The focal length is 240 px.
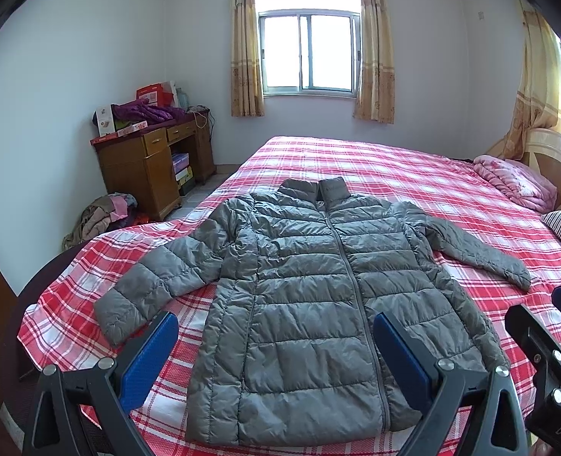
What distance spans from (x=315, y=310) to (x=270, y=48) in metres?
2.46

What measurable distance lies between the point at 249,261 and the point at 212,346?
0.18m

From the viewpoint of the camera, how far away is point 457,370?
2.18 inches

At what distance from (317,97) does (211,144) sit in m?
1.20

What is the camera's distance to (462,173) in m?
1.12

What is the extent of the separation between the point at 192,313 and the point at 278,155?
94.1cm

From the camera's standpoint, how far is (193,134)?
200.4 centimetres

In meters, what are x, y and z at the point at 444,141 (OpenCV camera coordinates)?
(1.686, -0.915, 1.876)

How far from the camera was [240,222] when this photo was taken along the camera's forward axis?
526 mm

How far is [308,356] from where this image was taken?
28.3 centimetres

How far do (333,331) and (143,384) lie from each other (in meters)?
0.30

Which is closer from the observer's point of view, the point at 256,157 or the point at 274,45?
the point at 256,157

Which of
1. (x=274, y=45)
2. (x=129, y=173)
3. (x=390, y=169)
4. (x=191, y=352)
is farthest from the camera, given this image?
(x=274, y=45)

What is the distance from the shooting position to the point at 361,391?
0.23 meters

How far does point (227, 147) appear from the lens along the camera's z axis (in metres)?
2.42

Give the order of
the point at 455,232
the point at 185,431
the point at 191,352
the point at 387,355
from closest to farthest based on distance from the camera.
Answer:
the point at 387,355
the point at 185,431
the point at 191,352
the point at 455,232

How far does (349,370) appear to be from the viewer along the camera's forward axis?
261 mm

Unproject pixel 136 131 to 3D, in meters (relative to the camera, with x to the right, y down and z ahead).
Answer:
(-0.987, -0.686, 1.315)

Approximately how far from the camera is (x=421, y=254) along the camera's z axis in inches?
17.72

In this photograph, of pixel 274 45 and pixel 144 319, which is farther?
pixel 274 45

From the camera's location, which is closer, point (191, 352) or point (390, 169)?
point (191, 352)

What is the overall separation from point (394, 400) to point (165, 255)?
0.47 meters

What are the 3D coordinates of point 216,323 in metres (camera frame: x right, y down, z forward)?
(-0.093, 0.138, 0.316)
